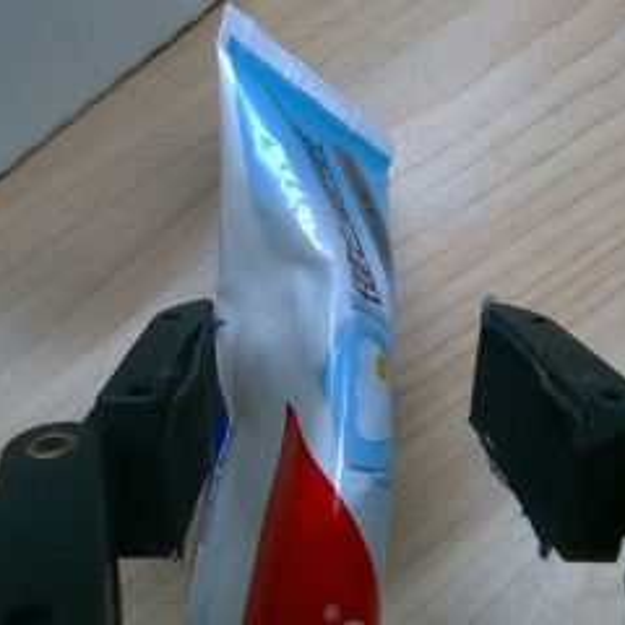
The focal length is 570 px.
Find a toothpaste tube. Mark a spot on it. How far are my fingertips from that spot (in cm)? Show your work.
Where the fingertips would meet: at (340, 350), depth ~ 11.4 cm
Toothpaste tube: at (292, 527), depth ~ 8.7 cm
Ahead = object depth - fingertip depth = 8.7 - 11.4 = -2.7 cm
Right of the fingertips ~ -0.9 cm
Down from the fingertips ~ 2.5 cm
Straight-line distance = sqrt(ahead**2 + right**2 + down**2) = sqrt((-2.7)**2 + (-0.9)**2 + 2.5**2) = 3.8 cm
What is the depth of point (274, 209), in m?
0.10
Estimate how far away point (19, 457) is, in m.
0.06
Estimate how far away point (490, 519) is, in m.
0.12
